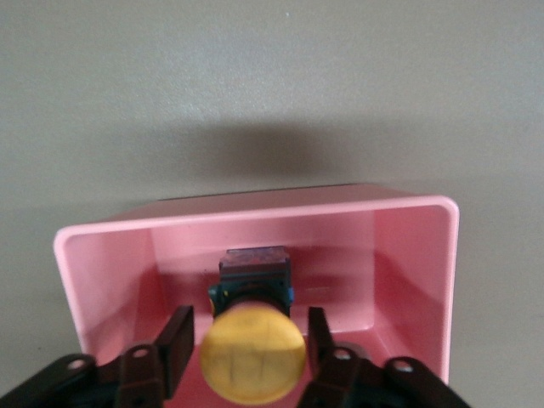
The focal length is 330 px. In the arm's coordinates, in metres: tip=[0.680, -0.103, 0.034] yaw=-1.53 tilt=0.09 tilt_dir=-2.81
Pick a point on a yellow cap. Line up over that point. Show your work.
Yellow cap: pixel (253, 348)
Going straight down, the gripper lands at: (252, 325)
Offset right in the picture ≈ 0.003 m
Offset up in the picture ≈ 0.018 m, ignoring height (the point only appears below the landing spot because of the viewpoint)
Picture right, in the arm's axes = (cos(yaw), sin(yaw)) = (cos(-1.53), sin(-1.53)) = (0.041, -0.999)
Picture up, in the arm's axes = (-sin(yaw), cos(yaw)) = (0.999, 0.041)
Move = offset right × picture right + offset up × picture up = 0.003 × (0.041, -0.999) + 0.018 × (0.999, 0.041) = (0.018, -0.002) m
New position = tip + move = (0.680, -0.103) + (0.018, -0.002) = (0.698, -0.105) m
Length of the move = √(0.018² + (-0.002)²) = 0.018 m
Lined up already (within 0.02 m)? 0.018 < 0.02, so yes
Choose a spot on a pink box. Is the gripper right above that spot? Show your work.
Pink box: pixel (371, 248)
Going straight down, the gripper lands at: (252, 325)
Offset right in the picture ≈ 0.071 m
Offset up in the picture ≈ 0.025 m
Picture right, in the arm's axes = (cos(yaw), sin(yaw)) = (cos(-1.53), sin(-1.53)) = (0.041, -0.999)
Picture up, in the arm's axes = (-sin(yaw), cos(yaw)) = (0.999, 0.041)
Move = offset right × picture right + offset up × picture up = 0.071 × (0.041, -0.999) + 0.025 × (0.999, 0.041) = (0.028, -0.070) m
New position = tip + move = (0.680, -0.103) + (0.028, -0.070) = (0.708, -0.173) m
Length of the move = √(0.028² + (-0.070)²) = 0.075 m
Lined up (within 0.02 m)? 0.075 ≥ 0.02, so no
